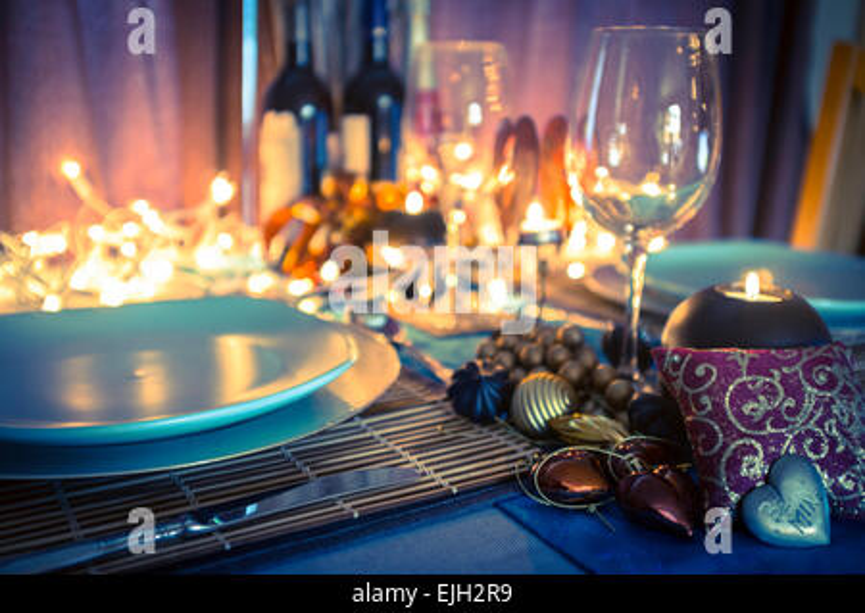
lens-to-lit candle at 744,318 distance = 0.612 m
closest between the wine glass stem and the heart-shaped ornament at 789,506 = the heart-shaped ornament
the surface at 10,487 depth (from camera) = 0.550 m
the wine glass stem at 633,308 / the heart-shaped ornament at 789,506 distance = 0.190 m
the surface at 420,506 depth (from camera) = 0.547 m
3D dist the lit candle at 744,318 to the surface at 420,506 = 0.195 m
the surface at 262,506 camera distance = 0.532 m
